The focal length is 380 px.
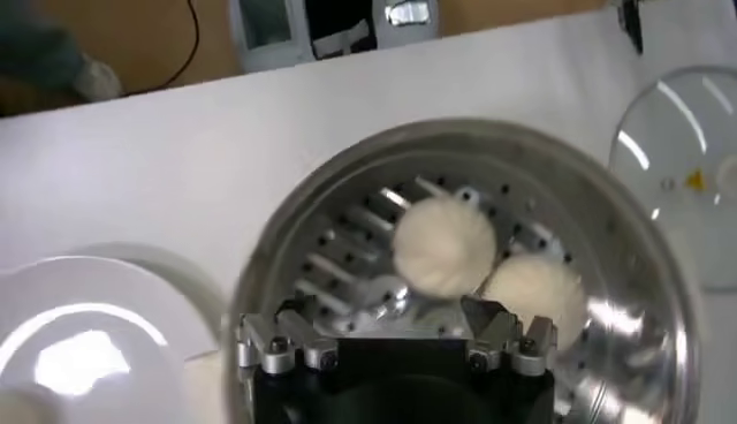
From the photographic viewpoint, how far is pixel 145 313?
1.357 ft

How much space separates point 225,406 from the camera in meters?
0.236

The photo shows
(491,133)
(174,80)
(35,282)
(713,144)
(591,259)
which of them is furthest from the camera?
(174,80)

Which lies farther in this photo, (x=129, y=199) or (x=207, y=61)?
(x=207, y=61)

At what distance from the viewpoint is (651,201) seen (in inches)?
19.13

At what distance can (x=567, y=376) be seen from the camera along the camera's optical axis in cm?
31.0

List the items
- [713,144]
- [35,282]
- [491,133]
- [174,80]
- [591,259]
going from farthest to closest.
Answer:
[174,80], [713,144], [35,282], [591,259], [491,133]

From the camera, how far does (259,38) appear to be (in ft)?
3.248

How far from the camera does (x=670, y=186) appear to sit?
0.482 metres

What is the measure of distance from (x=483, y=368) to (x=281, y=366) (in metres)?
0.078

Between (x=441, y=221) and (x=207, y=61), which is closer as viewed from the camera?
(x=441, y=221)

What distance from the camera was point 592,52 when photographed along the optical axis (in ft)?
1.652

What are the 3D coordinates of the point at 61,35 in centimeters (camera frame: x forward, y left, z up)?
(111.8, 91.8, 53.4)

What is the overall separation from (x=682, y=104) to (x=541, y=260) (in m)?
0.413

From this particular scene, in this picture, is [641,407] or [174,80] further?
[174,80]

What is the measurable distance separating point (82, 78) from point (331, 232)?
1282 mm

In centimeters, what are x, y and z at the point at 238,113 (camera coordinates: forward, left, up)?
(45.3, 15.9, 12.2)

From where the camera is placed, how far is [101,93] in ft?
3.806

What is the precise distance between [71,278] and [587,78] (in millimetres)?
661

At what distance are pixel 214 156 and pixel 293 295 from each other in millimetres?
235

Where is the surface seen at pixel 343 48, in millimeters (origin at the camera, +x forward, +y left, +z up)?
(970, 74, 426)

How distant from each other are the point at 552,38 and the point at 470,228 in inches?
14.81

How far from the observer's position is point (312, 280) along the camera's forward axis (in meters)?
0.298
